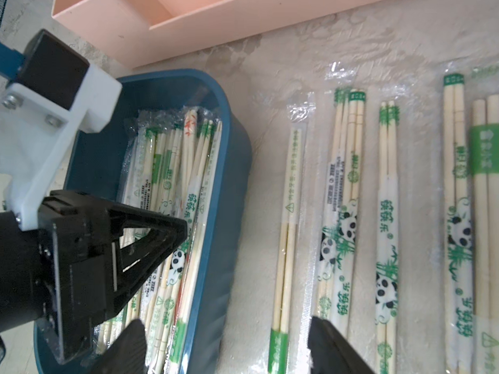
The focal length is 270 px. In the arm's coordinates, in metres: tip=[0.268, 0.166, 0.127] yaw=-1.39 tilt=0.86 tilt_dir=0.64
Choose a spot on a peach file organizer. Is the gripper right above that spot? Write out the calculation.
Peach file organizer: pixel (129, 18)
Going straight down, the gripper lands at: (302, 308)
Offset right in the picture ≈ -0.121 m
Offset up in the picture ≈ 0.226 m
Picture right, in the arm's axes = (cos(yaw), sin(yaw)) = (cos(-1.39), sin(-1.39)) = (0.180, -0.984)
Picture up, in the arm's axes = (-sin(yaw), cos(yaw)) = (0.984, 0.180)
Move = offset right · picture right + offset up · picture up = -0.121 · (0.180, -0.984) + 0.226 · (0.984, 0.180) = (0.201, 0.160) m
Target = tip + move = (0.268, 0.166) + (0.201, 0.160) = (0.469, 0.326) m
Length of the move = √(0.201² + 0.160²) = 0.257 m
Lined up (within 0.02 m)? 0.257 ≥ 0.02, so no
